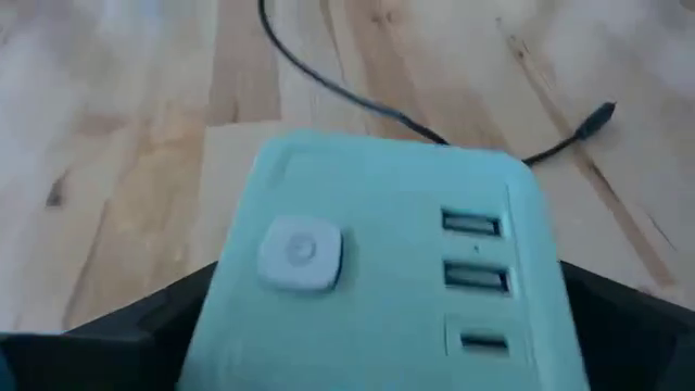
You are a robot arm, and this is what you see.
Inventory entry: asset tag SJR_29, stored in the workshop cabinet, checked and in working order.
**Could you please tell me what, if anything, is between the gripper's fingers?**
A teal box with a white button and three slots is between the black fingers.

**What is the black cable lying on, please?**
On a wooden surface.

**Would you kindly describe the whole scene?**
A teal box with rounded corners, a white button and three dark rectangular slots sits between two black gripper fingers. Behind it, a black cable with a small connector at its end lies on a light wooden surface.

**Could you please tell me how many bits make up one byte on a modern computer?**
Eight bits.

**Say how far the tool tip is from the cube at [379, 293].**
Roughly 4.8 cm.

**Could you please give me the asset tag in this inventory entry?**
SJR_29

